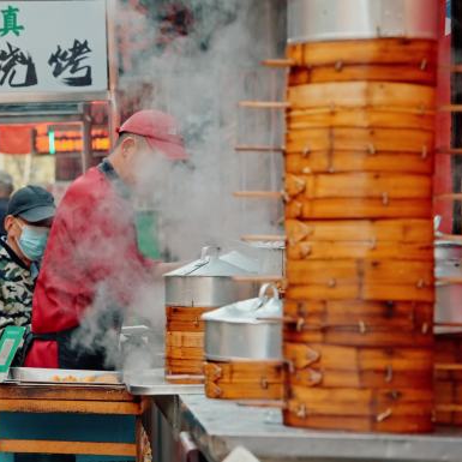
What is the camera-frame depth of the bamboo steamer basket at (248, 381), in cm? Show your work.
Edges: (203, 380), (283, 380)
Real size across the line of sight: about 25.2 cm
Size in pixels = 283 - 203 = 80 px
Focal length: about 1280 px
Distance from the camera = focal length * real size / size in pixels = 1280 * 25.2 / 80 = 403.2 cm
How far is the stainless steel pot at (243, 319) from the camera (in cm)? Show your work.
Edges: (201, 318), (282, 318)
Real size across the line of sight: about 25.4 cm
Size in pixels = 282 - 201 = 81 px
Distance from the camera = focal length * real size / size in pixels = 1280 * 25.4 / 81 = 401.4 cm
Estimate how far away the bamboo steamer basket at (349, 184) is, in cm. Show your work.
Edges: (285, 186), (432, 185)
Real size across the line of sight: about 39.6 cm
Size in pixels = sqrt((432 - 285)^2 + (186 - 185)^2) = 147 px
Distance from the camera = focal length * real size / size in pixels = 1280 * 39.6 / 147 = 344.8 cm
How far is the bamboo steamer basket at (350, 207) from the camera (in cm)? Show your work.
Edges: (285, 209), (432, 206)
Real size across the line of sight: about 39.6 cm
Size in pixels = sqrt((432 - 285)^2 + (209 - 206)^2) = 147 px
Distance from the camera = focal length * real size / size in pixels = 1280 * 39.6 / 147 = 344.8 cm
